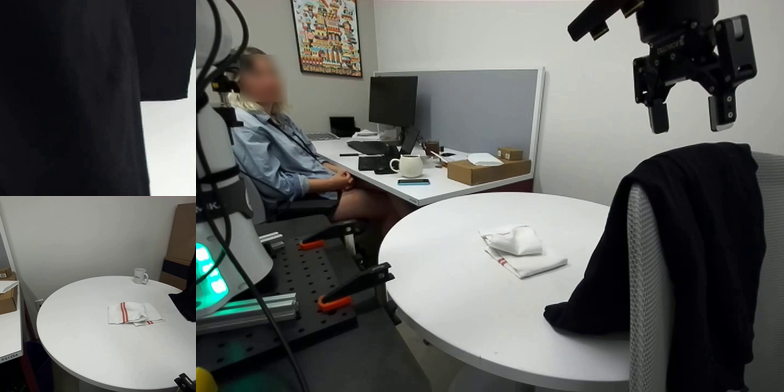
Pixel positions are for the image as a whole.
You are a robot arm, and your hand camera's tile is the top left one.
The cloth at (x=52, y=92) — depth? About 6.7 in.
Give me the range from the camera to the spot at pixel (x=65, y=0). About 6.6 in.
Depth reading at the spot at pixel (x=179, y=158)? About 23.5 in.
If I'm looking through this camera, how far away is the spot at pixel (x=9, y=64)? About 6.4 in.
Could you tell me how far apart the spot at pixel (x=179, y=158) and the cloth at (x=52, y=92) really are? About 17.6 in.
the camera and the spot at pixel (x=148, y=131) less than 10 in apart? Nope.
